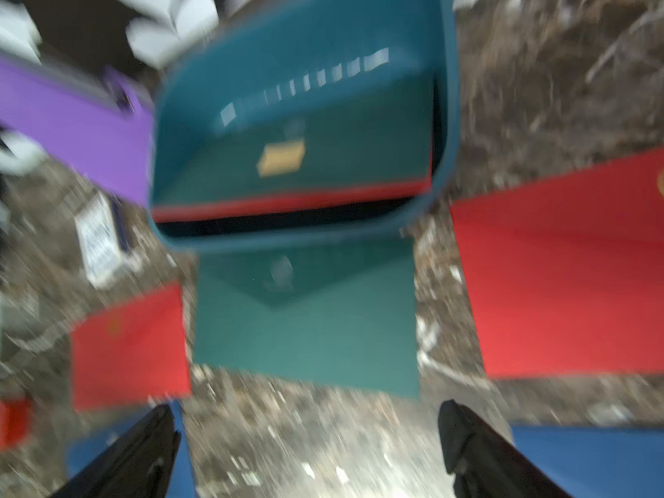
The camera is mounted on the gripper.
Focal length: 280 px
Q1. Seen from the wrist camera, if a straight sideways move brings the gripper against the red envelope located at [586, 250], which side of the red envelope located at [586, 250], left or right, gets touched?
A1. left

Q2. Which direction, right or left, would the green envelope located at [309, 313] need to go to end up on the other side of the red envelope located at [586, 250] as seen by the camera?
A2. right

Q3. If the green envelope located at [309, 313] were picked up and set down right beside the red envelope located at [586, 250], would it have moved mostly away from the camera or toward the camera?
A3. toward the camera

Q4. Would the green envelope located at [309, 313] need a longer hook than the red envelope located at [586, 250] to pull it in to the camera?
A4. yes

